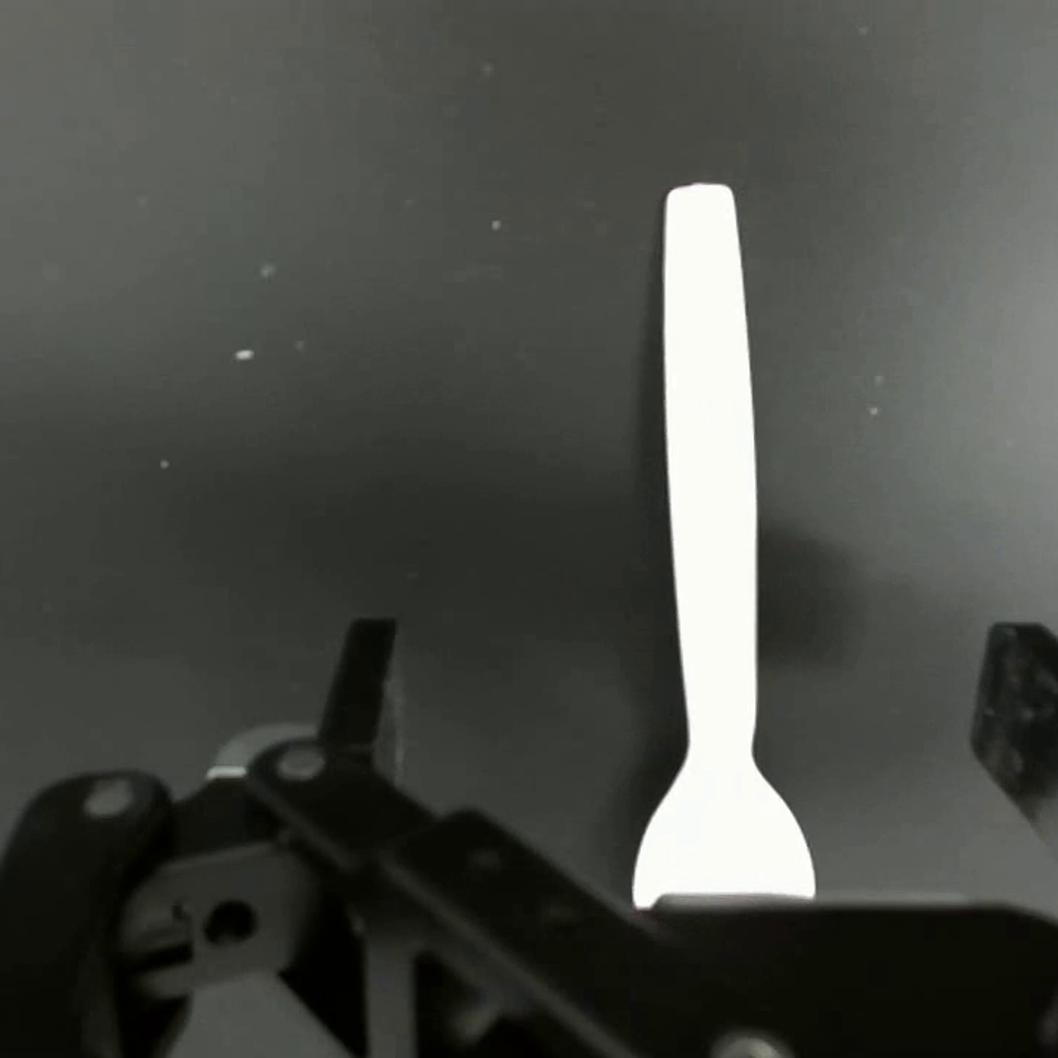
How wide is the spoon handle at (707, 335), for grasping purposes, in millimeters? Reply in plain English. In reality, the spoon handle at (707, 335) is 14 mm wide.
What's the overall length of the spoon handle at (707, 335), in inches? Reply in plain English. The longest measurement of the spoon handle at (707, 335) is around 3.7 in.
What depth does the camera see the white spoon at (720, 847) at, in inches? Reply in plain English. The z-distance from the camera to the white spoon at (720, 847) is 7.3 in.
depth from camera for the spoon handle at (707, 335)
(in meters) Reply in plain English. Measured from the camera, the spoon handle at (707, 335) is 0.165 m away.
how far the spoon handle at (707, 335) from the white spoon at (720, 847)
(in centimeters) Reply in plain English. The segment joining the spoon handle at (707, 335) and the white spoon at (720, 847) has a length of 8.7 cm.
